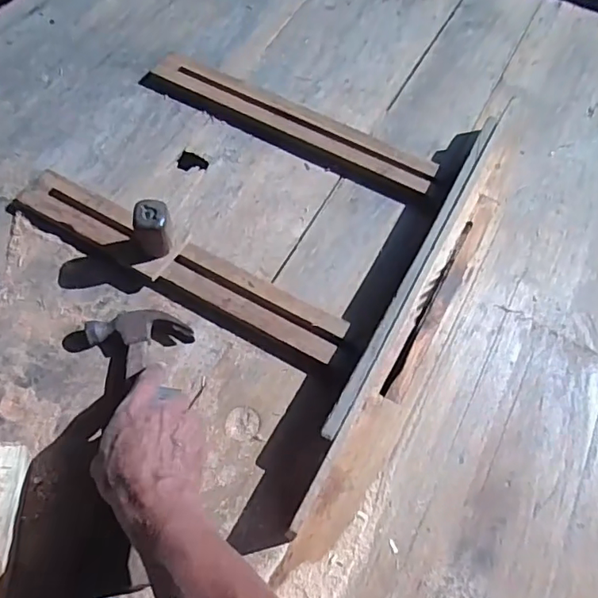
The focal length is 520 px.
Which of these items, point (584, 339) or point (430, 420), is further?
point (584, 339)

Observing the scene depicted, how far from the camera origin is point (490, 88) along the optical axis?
0.825m

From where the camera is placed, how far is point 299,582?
0.469m

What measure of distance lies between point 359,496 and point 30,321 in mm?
398

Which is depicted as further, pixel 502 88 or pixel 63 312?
pixel 502 88

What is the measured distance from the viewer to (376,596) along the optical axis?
46.9 cm

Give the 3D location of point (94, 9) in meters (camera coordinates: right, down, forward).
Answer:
(-0.338, -0.479, 0.865)

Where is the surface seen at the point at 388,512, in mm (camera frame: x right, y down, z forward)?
(86, 205, 502)

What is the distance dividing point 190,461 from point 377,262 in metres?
0.328

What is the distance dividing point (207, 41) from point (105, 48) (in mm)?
157

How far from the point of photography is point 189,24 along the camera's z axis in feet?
2.793

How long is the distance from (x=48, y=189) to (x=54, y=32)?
355mm

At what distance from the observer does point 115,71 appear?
789mm

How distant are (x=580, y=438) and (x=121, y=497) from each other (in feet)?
1.500

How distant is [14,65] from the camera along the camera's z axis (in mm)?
791

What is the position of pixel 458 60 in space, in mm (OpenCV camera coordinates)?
(259, -388, 853)

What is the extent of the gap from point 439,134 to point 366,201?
177mm

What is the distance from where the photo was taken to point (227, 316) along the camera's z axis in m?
0.580

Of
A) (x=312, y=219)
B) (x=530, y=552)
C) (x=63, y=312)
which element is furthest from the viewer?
(x=312, y=219)

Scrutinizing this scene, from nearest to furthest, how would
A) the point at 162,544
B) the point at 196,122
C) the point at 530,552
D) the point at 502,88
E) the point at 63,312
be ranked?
the point at 162,544 → the point at 530,552 → the point at 63,312 → the point at 196,122 → the point at 502,88

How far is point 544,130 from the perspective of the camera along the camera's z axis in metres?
0.779

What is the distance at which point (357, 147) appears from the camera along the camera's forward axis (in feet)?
2.356

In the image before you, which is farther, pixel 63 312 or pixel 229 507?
pixel 63 312
